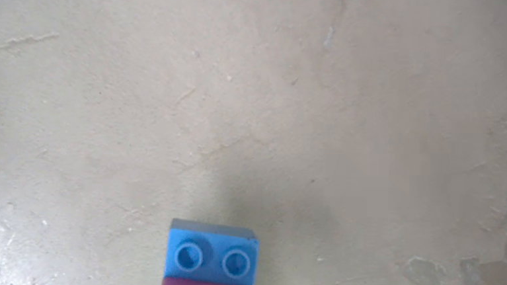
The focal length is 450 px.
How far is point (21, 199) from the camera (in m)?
0.207
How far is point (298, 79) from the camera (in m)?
0.206
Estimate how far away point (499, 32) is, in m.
0.208
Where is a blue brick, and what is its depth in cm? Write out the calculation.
Location: (212, 252)
Endpoints: (168, 247), (257, 259)
Apparent size = sqrt((257 - 168)**2 + (259 - 247)**2) = 90 px
Actual size ~ 3.0 cm
Depth = focal length * actual size / apparent size = 450 * 3.0 / 90 = 15.0 cm
